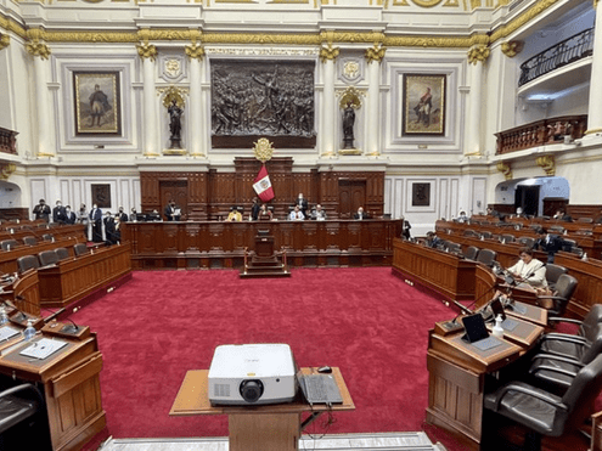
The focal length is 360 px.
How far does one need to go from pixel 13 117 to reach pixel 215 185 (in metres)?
7.56

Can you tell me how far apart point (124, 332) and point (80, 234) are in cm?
751

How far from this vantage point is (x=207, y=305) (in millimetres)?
5883

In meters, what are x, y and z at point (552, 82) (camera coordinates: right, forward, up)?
(8.37, 12.62, 4.80)

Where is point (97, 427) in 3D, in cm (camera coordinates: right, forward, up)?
(-159, 270, -158)

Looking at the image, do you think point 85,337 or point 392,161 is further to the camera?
point 392,161

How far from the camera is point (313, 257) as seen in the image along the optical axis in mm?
9530

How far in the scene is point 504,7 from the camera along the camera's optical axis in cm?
1331

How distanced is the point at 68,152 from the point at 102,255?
8800mm

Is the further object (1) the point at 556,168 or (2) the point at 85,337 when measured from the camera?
(1) the point at 556,168

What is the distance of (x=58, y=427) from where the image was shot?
2359mm

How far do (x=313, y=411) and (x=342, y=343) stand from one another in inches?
109

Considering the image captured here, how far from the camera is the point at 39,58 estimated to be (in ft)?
40.7

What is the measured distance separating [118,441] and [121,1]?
14988 mm

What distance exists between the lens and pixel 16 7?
471 inches

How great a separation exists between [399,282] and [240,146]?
822cm

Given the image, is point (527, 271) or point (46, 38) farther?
point (46, 38)

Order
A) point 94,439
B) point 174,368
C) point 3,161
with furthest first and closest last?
point 3,161 → point 174,368 → point 94,439

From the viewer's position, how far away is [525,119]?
46.2ft

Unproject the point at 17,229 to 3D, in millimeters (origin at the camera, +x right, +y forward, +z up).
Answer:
(-7132, 8535, -92)

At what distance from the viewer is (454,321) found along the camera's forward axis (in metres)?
3.00

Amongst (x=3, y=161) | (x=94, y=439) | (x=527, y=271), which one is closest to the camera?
(x=94, y=439)

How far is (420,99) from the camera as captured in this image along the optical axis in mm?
14295
